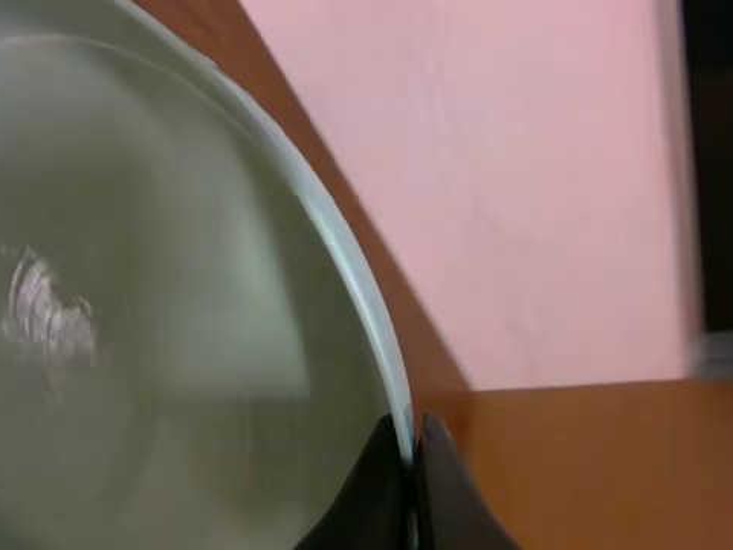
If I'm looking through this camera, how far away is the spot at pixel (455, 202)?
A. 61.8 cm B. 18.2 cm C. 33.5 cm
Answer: A
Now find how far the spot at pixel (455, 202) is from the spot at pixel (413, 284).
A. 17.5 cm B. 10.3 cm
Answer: A
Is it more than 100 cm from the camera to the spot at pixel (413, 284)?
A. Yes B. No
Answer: B
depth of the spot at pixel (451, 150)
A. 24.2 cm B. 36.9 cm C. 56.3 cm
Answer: C
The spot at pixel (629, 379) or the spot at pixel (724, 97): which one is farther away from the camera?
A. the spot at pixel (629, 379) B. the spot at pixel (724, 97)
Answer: A
